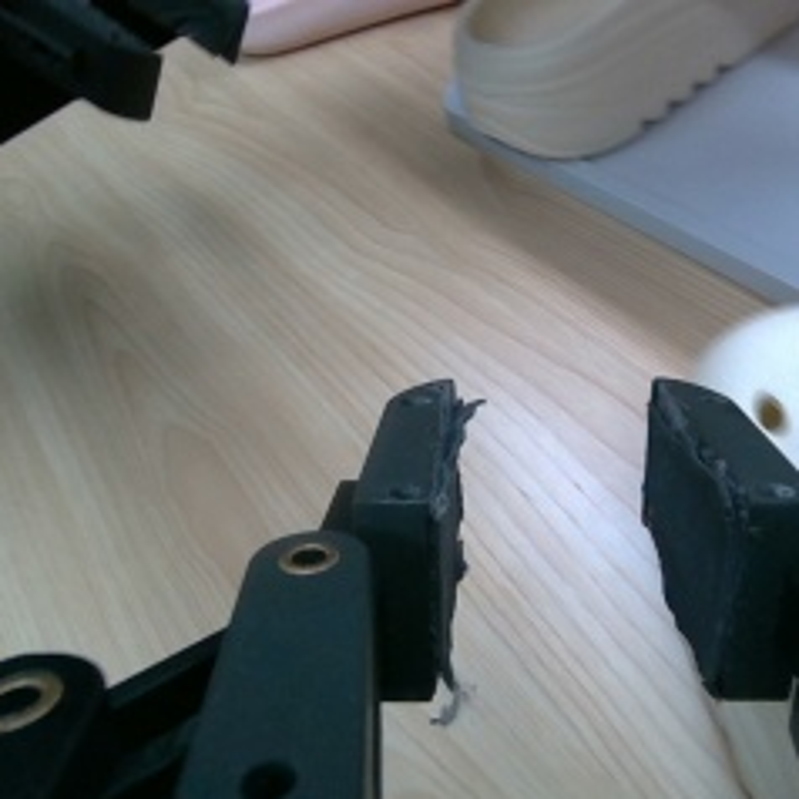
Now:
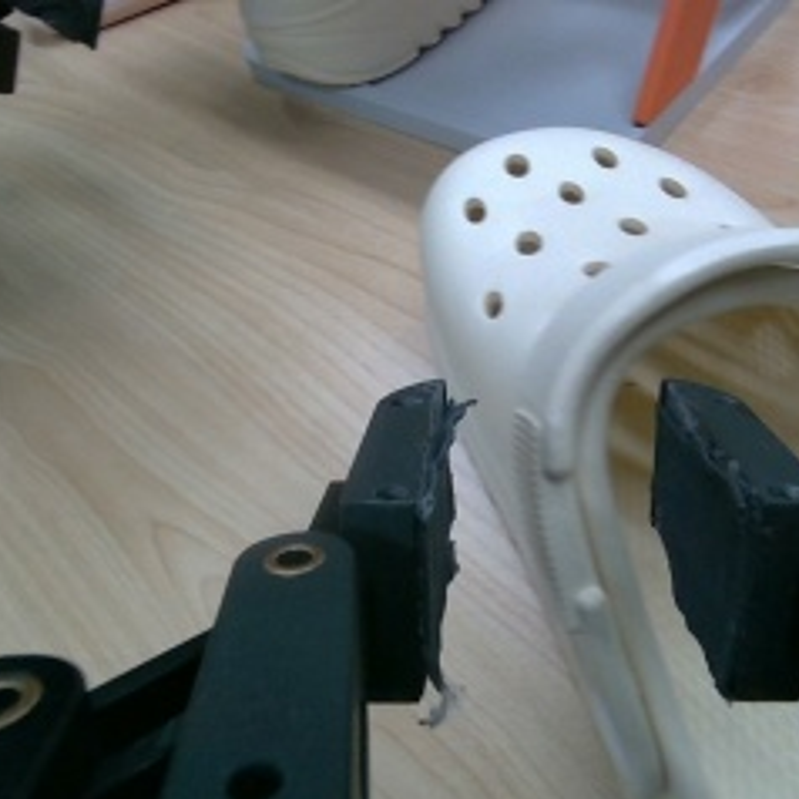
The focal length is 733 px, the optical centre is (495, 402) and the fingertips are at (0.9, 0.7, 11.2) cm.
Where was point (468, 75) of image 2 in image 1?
[701, 162]
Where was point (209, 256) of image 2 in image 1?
[393, 338]
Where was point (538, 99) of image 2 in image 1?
[788, 207]
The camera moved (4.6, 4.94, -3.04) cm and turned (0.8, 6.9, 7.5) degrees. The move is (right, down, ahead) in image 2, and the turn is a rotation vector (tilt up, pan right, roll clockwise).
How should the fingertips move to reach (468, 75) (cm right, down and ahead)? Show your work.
In image 1: (701, 162)
Lens distortion: small
Without the rotation = (701, 162) rotated by (-0.8, -6.9, -7.5) degrees = (577, 160)
Shift in x = 577 − 468 = 109 px
Pixels from centre = 577 − 495 = 82 px
Depth = (focal length × move right − pixels from centre × move ahead) ÷ shift = (733 × 4.6 − 82 × (-3.04)) ÷ 109 = (3371.8 − (-249.28)) ÷ 109 = 3621.08 ÷ 109 = 33.2 cm
Right of the camera = (x − centre x) × depth ÷ focal length = (468 − 495) × 33.2 ÷ 733 = -1.2 cm
Down from the camera = (y − centre y) × depth ÷ focal length = (75 − 402) × 33.2 ÷ 733 = -14.8 cm
Offset = (right, down, depth) − fingertips = (-1.2, -14.8, 33.2) − (0.9, 0.7, 11.2) = (-2.1, -15.5, 22.0) cm
Between the fingers? no
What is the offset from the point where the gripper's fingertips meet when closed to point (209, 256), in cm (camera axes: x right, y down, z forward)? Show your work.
In image 1: (393, 338)
Lens distortion: small
Without the rotation = (393, 338) rotated by (-0.8, -6.9, -7.5) degrees = (294, 367)
Shift in y = 367 − 256 = 111 px
Pixels from centre = 367 − 402 = -35 px
Depth = (focal length × move down − pixels from centre × move ahead) ÷ shift = (733 × 4.94 − (-35) × (-3.04)) ÷ 111 = (3621.02 − 106.4) ÷ 111 = 3514.62 ÷ 111 = 31.7 cm
Right of the camera = (x − centre x) × depth ÷ focal length = (209 − 495) × 31.7 ÷ 733 = -12.4 cm
Down from the camera = (y − centre y) × depth ÷ focal length = (256 − 402) × 31.7 ÷ 733 = -6.3 cm
Offset = (right, down, depth) − fingertips = (-12.4, -6.3, 31.7) − (0.9, 0.7, 11.2) = (-13.3, -7.0, 20.5) cm
Between the fingers? no
